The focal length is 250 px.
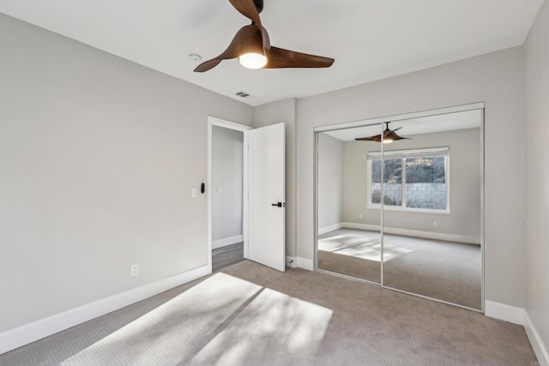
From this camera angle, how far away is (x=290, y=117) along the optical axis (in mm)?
3828

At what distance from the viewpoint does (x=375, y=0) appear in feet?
5.86

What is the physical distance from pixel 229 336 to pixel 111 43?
2.85m

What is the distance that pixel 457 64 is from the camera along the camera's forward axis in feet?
8.57

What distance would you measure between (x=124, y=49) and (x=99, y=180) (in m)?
1.31

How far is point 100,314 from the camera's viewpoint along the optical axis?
95.3 inches

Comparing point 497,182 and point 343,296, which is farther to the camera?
point 343,296

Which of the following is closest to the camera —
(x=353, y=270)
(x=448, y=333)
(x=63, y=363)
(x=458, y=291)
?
(x=63, y=363)

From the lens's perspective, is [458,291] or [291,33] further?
[458,291]

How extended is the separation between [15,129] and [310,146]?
10.1 ft

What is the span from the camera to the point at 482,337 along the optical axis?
6.89ft

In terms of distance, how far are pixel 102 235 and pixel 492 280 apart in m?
3.84

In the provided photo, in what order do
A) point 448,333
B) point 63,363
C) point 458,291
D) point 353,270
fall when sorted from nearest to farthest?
point 63,363, point 448,333, point 458,291, point 353,270

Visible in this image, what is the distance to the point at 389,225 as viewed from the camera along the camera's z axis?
320 cm

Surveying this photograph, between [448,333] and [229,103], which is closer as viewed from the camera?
[448,333]

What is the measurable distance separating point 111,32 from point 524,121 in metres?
3.76

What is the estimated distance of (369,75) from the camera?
303 centimetres

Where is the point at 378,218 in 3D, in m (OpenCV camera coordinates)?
(1.39, 0.47, 3.33)

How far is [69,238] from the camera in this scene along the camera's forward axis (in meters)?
2.25

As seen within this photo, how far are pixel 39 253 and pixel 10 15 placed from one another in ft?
6.22

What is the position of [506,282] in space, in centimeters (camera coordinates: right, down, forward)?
(219, 94, 236)

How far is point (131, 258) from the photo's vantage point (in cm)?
270

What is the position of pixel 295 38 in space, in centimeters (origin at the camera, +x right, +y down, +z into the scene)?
(19, -131, 227)
